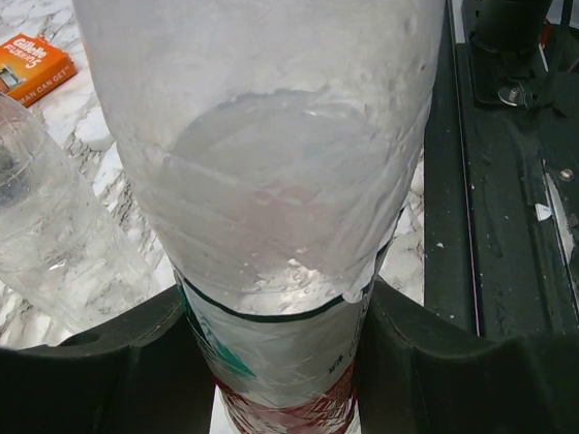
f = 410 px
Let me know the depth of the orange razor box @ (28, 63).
0.474 meters.
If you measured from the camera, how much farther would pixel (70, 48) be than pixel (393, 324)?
0.445 meters.
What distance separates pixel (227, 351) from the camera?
0.079 meters.
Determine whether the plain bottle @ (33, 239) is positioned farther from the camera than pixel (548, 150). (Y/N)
N.
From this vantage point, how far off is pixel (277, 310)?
0.067 meters.
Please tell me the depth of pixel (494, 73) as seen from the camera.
0.395 meters.
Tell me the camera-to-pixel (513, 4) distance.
0.367 meters.
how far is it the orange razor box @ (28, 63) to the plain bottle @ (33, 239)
0.378 meters.
